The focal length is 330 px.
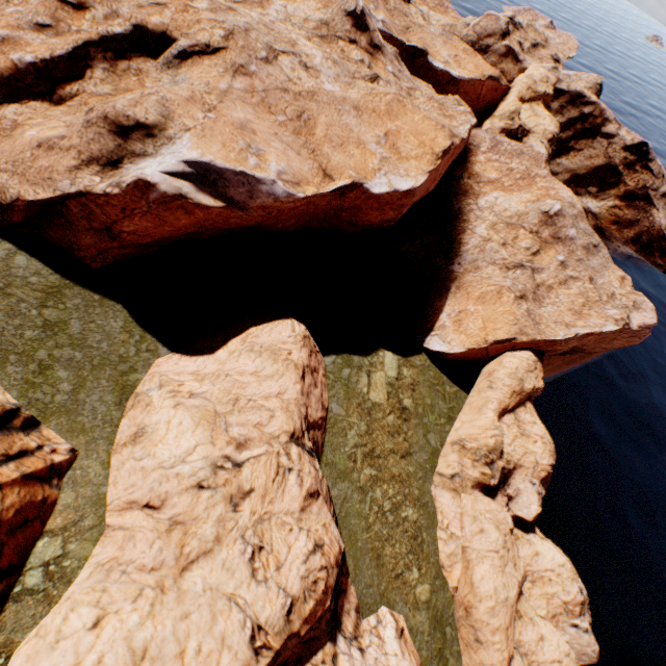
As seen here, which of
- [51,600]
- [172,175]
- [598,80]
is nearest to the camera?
[51,600]

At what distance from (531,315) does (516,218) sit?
41.5 ft

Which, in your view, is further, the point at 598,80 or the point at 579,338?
the point at 598,80

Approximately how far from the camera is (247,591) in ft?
37.9

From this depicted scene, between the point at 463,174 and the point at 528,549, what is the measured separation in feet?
119

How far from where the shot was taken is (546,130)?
4572 cm

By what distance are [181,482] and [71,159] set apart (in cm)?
1452

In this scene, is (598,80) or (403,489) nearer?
(403,489)

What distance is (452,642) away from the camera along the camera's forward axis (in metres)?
17.8

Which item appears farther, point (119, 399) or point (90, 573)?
point (119, 399)

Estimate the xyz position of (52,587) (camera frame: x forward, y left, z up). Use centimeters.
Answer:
(1047, 882, -800)

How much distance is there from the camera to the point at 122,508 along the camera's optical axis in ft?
40.0

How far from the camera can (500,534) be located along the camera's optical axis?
2006 centimetres

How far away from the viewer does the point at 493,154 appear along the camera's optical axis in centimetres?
3850

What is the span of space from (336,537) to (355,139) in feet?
77.6

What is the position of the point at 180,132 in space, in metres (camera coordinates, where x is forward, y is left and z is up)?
(15.77, 7.22, 9.49)

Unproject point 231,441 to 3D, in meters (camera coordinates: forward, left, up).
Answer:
(13.79, 4.20, -4.50)

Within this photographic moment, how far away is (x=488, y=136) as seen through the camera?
3978cm

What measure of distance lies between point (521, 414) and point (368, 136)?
22879mm

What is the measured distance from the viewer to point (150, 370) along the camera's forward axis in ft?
52.0

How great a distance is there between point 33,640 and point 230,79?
2601cm

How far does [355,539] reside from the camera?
1722cm

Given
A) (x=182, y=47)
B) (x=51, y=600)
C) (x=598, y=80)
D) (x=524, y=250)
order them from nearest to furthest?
(x=51, y=600), (x=182, y=47), (x=524, y=250), (x=598, y=80)
